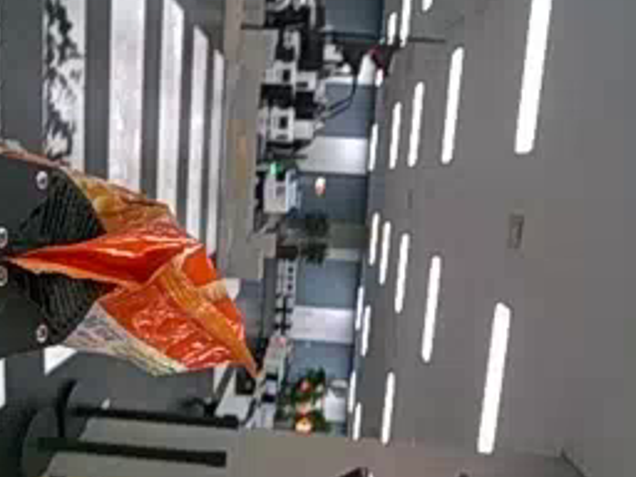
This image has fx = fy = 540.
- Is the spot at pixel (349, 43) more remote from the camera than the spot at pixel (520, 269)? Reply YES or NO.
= YES
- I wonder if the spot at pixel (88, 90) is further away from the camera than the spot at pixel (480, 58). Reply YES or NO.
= NO
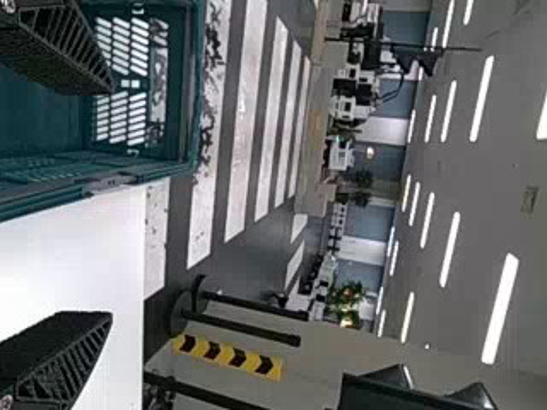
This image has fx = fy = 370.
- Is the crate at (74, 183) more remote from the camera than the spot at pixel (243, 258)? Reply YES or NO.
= NO
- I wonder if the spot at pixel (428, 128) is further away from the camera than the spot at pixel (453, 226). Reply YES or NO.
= YES
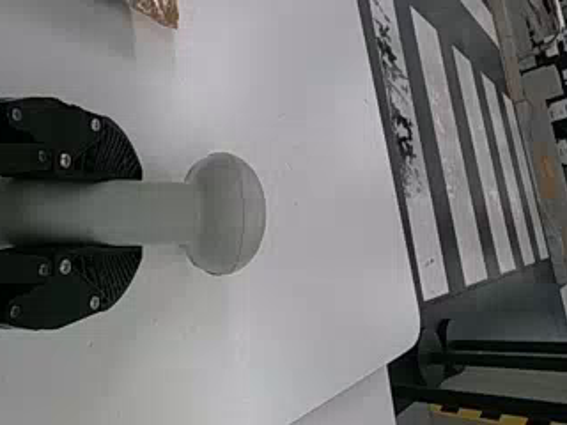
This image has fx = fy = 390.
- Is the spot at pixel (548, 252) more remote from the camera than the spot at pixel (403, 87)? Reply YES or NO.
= YES
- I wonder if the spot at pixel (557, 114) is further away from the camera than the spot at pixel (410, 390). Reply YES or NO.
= YES
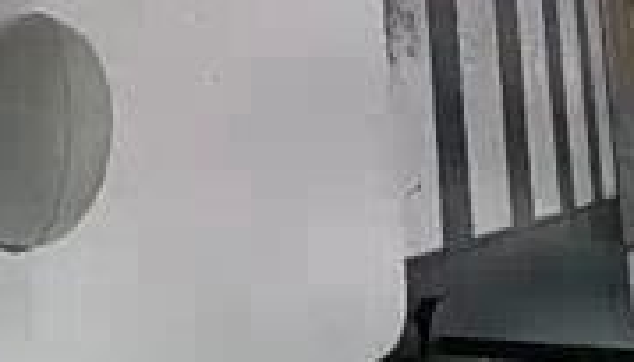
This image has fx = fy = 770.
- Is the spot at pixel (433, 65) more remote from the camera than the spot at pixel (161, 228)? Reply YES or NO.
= YES
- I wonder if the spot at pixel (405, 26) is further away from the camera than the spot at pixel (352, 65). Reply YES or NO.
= YES
